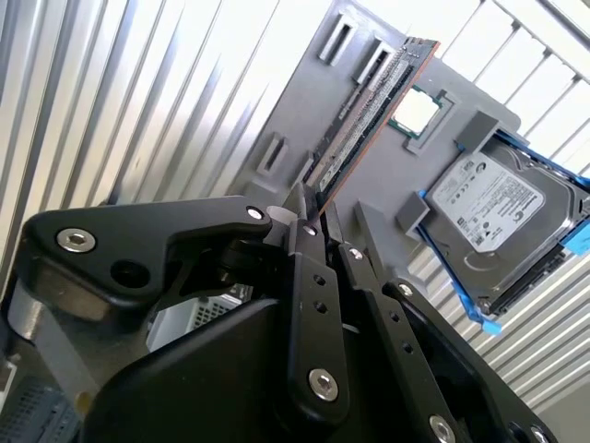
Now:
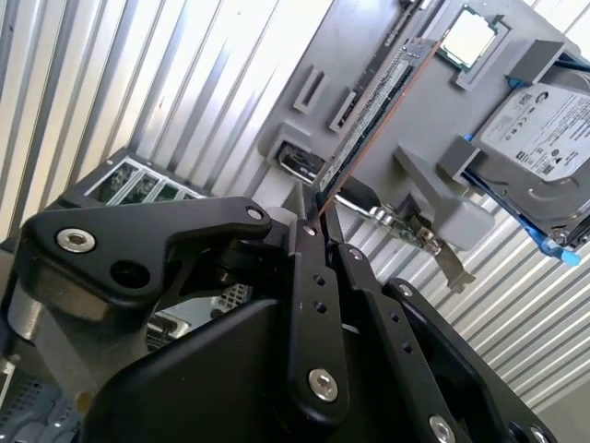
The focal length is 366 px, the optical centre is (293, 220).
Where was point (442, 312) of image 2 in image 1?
hidden
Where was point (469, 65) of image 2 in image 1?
[418, 134]
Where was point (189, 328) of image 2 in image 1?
hidden
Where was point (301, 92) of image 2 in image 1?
[264, 159]
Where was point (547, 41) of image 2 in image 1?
[486, 115]
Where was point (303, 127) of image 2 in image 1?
[269, 185]
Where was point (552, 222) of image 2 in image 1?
[479, 292]
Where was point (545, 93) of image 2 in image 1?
[483, 164]
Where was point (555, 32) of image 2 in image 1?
[495, 104]
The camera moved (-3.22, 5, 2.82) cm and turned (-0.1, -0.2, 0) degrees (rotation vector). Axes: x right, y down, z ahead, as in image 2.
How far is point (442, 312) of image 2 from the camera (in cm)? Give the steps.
In image 1: hidden, so can't triangulate
Depth by eye ≈ 45.5 cm
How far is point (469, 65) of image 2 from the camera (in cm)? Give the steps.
In image 1: (418, 134)
Lens distortion: small
Corrected for the turn = (418, 134) rotated by (0.1, 0.2, 0) degrees = (419, 133)
Shift in y = 133 - 65 = 68 px
Pixels from centre = 133 - 220 = -87 px
Depth = (focal length · move down - pixels from centre · move ahead) / shift = (366 · 5 - (-87) · 2.82) / 68 = (1830 - (-245.34)) / 68 = 2075.34 / 68 = 30.5 cm
